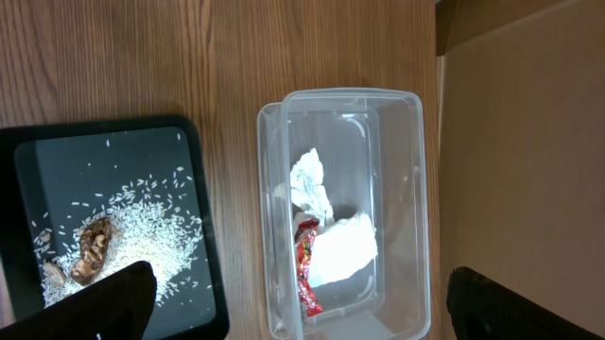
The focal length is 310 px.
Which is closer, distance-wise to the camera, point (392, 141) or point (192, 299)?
point (192, 299)

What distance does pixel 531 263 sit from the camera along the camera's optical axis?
408mm

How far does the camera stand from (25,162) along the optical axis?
30.8 centimetres

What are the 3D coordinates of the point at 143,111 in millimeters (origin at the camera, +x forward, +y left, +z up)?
(352, 185, 68)

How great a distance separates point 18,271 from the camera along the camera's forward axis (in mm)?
304

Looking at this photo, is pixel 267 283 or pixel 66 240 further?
pixel 267 283

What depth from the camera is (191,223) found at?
375 millimetres

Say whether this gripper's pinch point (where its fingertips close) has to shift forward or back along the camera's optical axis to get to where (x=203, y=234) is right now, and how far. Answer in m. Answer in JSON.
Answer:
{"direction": "forward", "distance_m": 0.286}

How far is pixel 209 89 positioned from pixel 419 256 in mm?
349

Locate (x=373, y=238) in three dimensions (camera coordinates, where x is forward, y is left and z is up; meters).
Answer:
(0.450, -0.102, -0.099)

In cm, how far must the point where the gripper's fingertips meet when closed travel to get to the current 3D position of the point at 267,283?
34.4

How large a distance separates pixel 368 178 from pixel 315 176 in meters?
0.099

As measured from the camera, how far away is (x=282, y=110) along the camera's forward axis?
0.317m

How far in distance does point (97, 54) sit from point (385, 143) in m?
0.379

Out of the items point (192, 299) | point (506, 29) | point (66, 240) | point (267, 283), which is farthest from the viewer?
point (506, 29)

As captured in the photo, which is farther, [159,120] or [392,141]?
[392,141]

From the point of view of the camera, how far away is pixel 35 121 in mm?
311

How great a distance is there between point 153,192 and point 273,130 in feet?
0.518

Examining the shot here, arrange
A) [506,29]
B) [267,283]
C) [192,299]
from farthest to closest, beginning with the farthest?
[506,29] > [267,283] > [192,299]

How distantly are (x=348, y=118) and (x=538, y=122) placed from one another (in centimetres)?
25.7

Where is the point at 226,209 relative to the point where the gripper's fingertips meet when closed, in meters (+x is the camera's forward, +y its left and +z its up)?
(0.300, 0.099, -0.015)

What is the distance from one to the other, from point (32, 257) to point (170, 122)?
196 millimetres

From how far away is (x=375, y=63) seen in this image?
48.4cm

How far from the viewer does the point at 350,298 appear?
0.473m

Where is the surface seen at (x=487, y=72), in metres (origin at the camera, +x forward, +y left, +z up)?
(0.487, -0.293, 0.158)

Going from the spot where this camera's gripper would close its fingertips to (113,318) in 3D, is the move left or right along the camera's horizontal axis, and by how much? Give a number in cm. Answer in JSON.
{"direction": "left", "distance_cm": 4.6}

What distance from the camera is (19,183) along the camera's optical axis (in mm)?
306
